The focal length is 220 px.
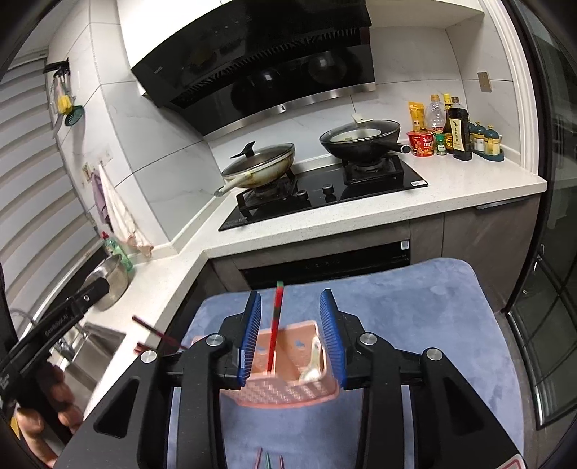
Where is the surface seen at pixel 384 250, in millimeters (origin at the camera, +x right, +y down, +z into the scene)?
(296, 25, 657)

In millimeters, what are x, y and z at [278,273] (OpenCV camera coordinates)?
(-41, 108, 775)

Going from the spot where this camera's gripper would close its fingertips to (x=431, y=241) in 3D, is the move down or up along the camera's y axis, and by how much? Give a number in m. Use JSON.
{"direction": "up", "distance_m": 0.039}

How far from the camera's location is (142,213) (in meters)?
0.704

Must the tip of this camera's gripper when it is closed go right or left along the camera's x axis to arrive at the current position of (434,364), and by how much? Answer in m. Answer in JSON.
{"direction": "right", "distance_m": 0.050}

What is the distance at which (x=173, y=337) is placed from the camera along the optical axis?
52.9 centimetres

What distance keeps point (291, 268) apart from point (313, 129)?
2.290 feet

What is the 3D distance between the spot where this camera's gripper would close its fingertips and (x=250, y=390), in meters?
0.211

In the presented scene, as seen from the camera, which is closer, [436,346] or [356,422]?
[356,422]

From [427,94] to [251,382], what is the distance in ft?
4.214

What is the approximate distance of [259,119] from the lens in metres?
0.944

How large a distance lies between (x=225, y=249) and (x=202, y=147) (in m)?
0.666

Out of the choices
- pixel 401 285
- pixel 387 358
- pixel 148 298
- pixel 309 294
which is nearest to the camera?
pixel 387 358

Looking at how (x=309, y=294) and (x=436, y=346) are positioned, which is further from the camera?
(x=309, y=294)

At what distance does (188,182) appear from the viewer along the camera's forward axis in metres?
0.915

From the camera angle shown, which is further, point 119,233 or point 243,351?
point 119,233

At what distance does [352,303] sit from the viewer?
0.429 m

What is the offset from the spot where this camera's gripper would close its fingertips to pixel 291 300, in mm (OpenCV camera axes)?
(3, 94, 366)

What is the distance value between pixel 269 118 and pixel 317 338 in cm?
104.6

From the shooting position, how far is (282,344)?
27.9 centimetres

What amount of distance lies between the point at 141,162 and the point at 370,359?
35.02 inches

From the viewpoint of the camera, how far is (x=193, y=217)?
3.025ft

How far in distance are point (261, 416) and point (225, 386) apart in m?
0.329

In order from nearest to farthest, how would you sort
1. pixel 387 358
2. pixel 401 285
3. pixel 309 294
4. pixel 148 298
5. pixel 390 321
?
pixel 387 358
pixel 390 321
pixel 401 285
pixel 309 294
pixel 148 298

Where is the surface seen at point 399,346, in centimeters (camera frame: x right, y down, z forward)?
(18.5, 17.6, 31.6)

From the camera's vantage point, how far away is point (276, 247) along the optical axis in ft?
2.309

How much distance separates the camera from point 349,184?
774 mm
